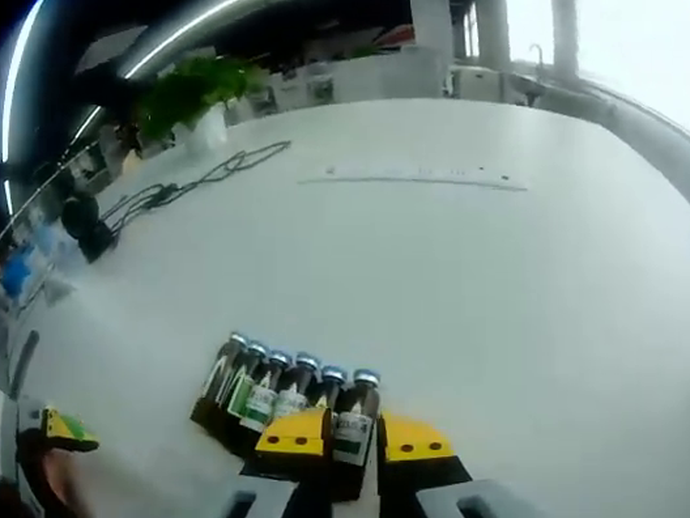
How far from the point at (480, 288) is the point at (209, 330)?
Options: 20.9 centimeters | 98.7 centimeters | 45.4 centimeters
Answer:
20.9 centimeters
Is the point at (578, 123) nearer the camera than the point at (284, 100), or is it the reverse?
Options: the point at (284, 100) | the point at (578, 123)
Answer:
the point at (578, 123)
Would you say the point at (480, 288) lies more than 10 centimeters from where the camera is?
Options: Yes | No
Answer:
Yes
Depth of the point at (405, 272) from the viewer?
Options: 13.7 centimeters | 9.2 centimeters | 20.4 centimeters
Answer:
20.4 centimeters
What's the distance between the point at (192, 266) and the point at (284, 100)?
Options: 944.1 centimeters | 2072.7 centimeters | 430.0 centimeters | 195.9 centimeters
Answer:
430.0 centimeters
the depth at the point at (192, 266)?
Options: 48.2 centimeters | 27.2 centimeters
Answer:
27.2 centimeters
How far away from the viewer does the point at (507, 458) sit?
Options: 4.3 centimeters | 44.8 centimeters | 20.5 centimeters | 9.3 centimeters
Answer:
9.3 centimeters
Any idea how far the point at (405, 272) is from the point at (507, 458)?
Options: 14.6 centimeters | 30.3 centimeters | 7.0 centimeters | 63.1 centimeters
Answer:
14.6 centimeters
